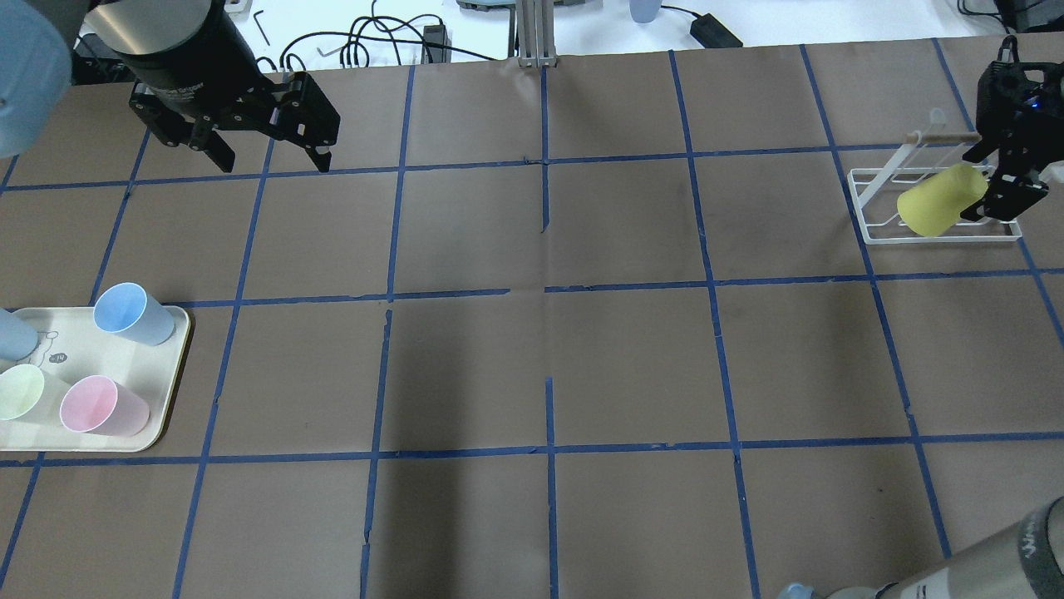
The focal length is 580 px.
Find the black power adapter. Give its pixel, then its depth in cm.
(705, 28), 116.2 cm
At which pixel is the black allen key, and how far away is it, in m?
(255, 14), 1.289 m
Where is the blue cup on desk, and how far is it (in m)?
(642, 11), 1.183 m
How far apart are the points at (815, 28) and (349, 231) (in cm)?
99.9
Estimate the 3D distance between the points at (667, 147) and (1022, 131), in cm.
47.3
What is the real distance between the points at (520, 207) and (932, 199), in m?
0.576
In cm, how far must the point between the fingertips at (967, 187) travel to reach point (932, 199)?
4.0
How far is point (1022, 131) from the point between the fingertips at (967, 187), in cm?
13.0
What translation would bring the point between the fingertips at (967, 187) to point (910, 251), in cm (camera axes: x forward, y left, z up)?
12.7, -0.9, -7.2
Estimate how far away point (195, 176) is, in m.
1.011
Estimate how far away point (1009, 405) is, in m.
0.780
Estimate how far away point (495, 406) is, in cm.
80.9
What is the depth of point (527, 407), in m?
0.810
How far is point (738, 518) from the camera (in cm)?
73.8
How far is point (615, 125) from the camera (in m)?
1.003
